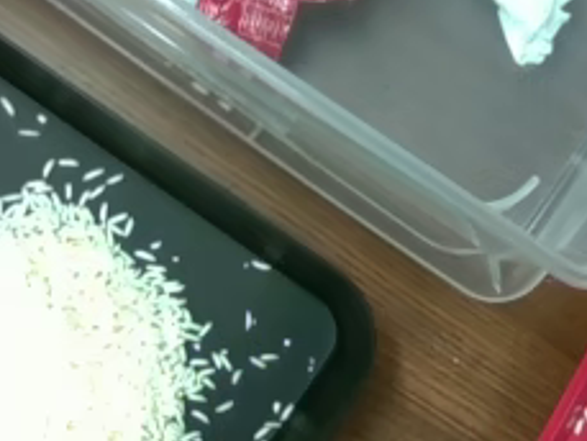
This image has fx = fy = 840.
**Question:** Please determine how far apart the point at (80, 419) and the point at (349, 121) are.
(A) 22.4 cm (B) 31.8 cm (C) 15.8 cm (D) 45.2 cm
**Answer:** (C)

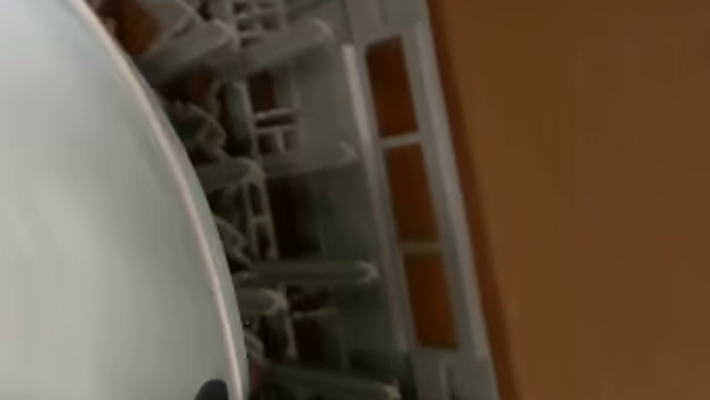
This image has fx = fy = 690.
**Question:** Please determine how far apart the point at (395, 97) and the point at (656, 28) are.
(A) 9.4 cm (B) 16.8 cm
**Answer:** (B)

